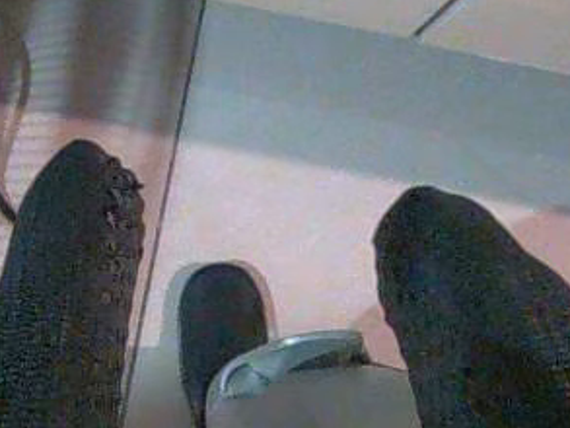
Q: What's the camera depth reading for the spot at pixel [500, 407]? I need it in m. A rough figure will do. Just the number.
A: 0.07
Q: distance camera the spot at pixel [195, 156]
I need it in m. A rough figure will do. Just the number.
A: 0.63
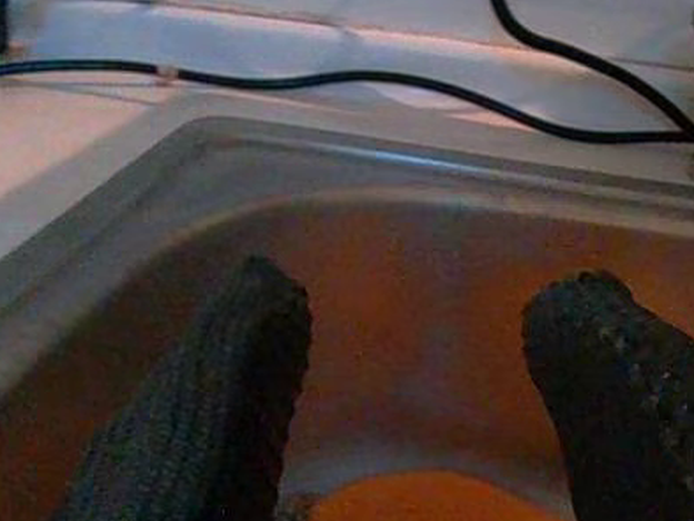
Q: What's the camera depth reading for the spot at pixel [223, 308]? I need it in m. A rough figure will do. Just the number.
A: 0.08
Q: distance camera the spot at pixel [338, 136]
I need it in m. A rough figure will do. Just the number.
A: 0.33
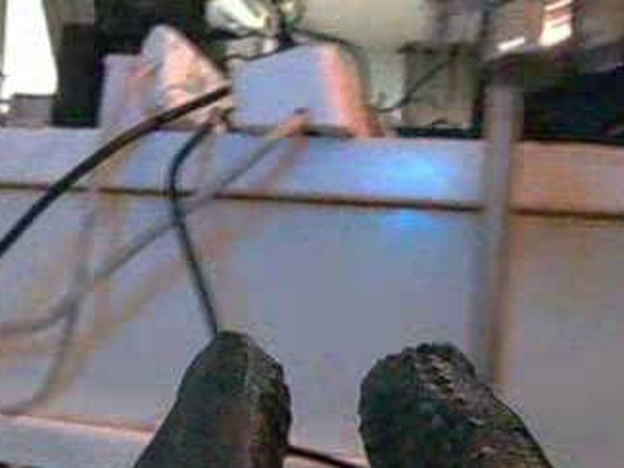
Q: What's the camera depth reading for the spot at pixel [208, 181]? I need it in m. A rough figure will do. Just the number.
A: 0.49
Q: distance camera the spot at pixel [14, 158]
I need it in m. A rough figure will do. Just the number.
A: 0.51
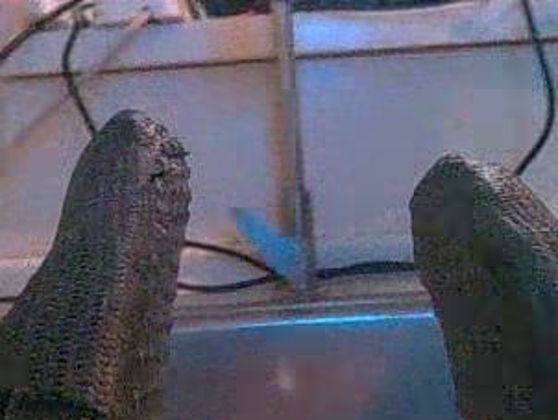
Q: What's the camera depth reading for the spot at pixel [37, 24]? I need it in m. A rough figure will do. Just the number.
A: 0.63
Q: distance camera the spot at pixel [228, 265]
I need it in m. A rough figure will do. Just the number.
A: 0.67
